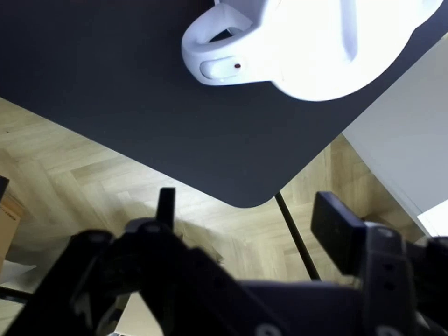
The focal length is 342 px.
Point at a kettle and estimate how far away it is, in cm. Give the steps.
Position in the image: (317, 47)
Edges: (180, 51), (402, 51)
Size in pixels = 402 - 180 = 222 px
True size: about 17.8 cm
Depth = focal length * true size / size in pixels = 342 * 17.8 / 222 = 27.4 cm
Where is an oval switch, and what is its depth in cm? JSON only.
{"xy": [220, 68], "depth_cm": 27.6}
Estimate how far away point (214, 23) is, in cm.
36.3
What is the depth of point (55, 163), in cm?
142.7
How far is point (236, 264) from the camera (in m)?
1.953
